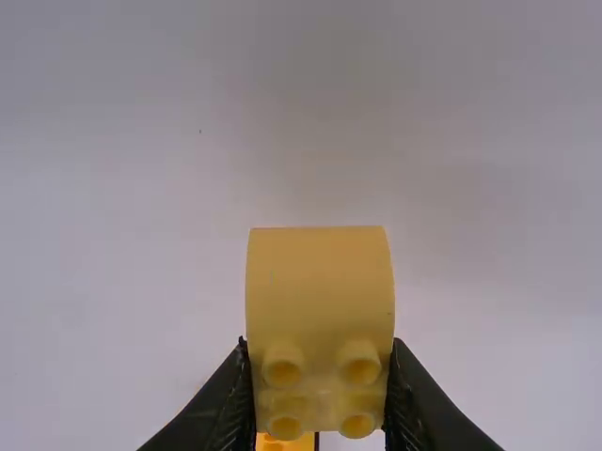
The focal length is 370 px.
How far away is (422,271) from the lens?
154 mm

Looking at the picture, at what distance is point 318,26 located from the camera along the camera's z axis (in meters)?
0.11

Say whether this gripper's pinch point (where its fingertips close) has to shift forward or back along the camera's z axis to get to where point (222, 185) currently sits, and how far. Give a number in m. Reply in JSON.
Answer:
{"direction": "forward", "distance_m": 0.042}

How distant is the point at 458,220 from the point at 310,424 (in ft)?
0.31

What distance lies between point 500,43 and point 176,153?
4.47 inches

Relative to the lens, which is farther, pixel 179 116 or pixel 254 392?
pixel 179 116

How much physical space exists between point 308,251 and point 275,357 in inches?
0.98

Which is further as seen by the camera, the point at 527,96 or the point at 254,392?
the point at 527,96

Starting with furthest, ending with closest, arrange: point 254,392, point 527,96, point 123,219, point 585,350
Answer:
point 585,350 → point 123,219 → point 527,96 → point 254,392

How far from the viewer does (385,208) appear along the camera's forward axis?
14.1 centimetres

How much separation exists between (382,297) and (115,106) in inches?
4.26

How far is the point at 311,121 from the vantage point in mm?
126

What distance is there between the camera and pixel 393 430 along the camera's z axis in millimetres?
78

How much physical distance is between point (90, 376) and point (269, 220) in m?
0.13

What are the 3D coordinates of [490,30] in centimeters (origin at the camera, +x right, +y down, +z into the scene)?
(5.6, -6.2, 11.3)

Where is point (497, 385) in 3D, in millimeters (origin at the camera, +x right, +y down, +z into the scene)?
(96, 80, 185)

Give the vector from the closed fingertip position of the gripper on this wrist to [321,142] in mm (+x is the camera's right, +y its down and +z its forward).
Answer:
(4, -65, 34)

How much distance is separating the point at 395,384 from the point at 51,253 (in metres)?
0.15

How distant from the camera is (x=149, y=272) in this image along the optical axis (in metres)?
0.15

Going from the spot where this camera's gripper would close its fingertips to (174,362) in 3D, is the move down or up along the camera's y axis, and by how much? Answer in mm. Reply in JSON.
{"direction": "down", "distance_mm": 31}

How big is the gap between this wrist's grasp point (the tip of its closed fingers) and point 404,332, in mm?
87

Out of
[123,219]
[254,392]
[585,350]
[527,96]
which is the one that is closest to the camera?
[254,392]

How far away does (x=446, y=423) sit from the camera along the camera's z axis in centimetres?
5.7

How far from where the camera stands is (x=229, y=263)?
0.15 m

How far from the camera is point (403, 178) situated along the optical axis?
0.443ft

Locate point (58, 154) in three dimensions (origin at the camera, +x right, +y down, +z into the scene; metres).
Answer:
(-0.090, -0.027, 0.131)

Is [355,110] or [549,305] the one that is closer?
[355,110]
